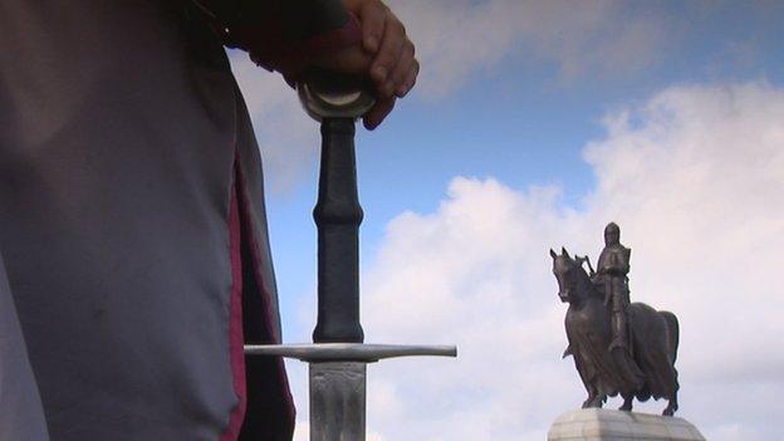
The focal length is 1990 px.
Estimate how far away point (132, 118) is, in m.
1.624
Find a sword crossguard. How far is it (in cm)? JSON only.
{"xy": [351, 351], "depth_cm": 182.8}
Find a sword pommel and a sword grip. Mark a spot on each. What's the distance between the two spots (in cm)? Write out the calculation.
Sword pommel: at (336, 94), depth: about 188.5 cm
Sword grip: at (338, 236), depth: about 191.8 cm
Gap across the image: about 13.5 cm
Depth gap = 191.8 - 188.5 = 3.3 cm
Total distance = sqrt(gap across the image^2 + depth gap^2) = sqrt(13.5^2 + 3.3^2) = 13.9 cm
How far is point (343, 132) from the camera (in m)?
1.937
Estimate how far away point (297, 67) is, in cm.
185.1
